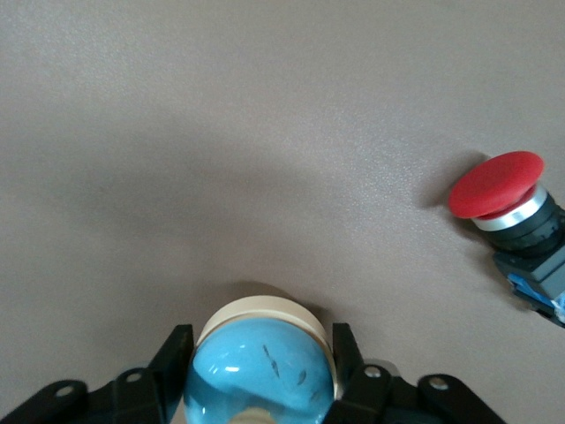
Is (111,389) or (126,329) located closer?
(111,389)

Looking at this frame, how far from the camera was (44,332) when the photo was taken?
0.167 metres

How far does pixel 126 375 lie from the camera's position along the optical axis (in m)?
0.112

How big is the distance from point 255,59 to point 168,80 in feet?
0.134

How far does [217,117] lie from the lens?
0.156m

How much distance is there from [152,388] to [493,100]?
18.1cm

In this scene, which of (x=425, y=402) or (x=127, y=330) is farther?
(x=127, y=330)

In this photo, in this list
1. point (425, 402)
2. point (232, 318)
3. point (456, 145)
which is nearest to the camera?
point (425, 402)

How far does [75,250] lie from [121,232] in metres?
0.024

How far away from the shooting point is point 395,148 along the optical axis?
0.517 ft

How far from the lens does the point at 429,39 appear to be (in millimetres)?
153

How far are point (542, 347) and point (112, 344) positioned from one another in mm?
213

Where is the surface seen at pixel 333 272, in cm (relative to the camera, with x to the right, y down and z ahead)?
(2.3, 2.8, 16.4)

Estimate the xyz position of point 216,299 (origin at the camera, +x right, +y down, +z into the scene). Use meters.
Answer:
(-0.033, 0.042, 0.165)

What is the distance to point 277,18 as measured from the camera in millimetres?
152

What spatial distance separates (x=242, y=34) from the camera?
152 mm

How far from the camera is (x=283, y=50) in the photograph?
0.153 metres
